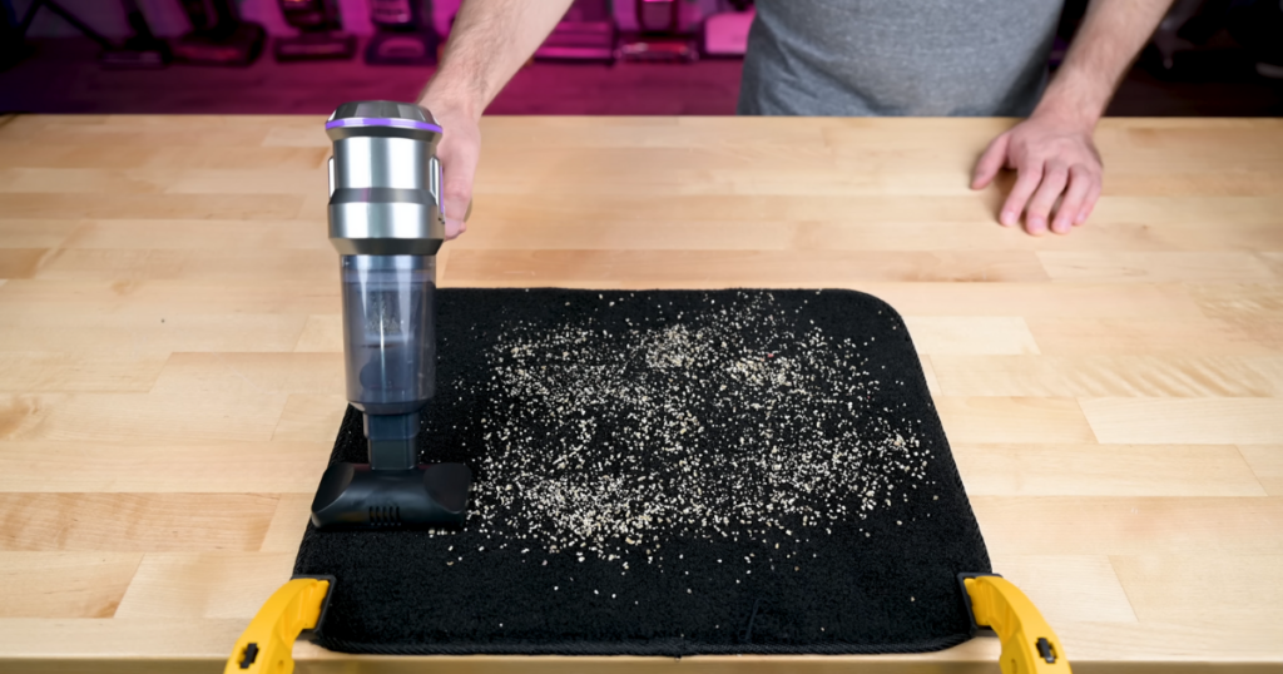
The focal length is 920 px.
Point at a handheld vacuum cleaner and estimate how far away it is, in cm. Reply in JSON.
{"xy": [389, 316], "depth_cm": 60.2}
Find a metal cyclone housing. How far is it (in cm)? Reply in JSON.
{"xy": [385, 179], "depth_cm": 58.1}
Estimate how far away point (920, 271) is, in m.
0.885
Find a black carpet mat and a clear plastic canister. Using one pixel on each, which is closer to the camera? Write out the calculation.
Black carpet mat: at (670, 484), depth ≈ 67.0 cm
Clear plastic canister: at (389, 331), depth ≈ 60.4 cm
Comparison: 60.4 < 67.0
Answer: clear plastic canister
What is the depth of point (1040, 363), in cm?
77.9
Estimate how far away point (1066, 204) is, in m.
0.942
